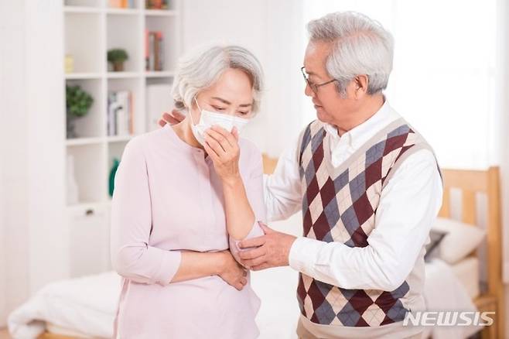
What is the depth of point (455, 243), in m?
3.752
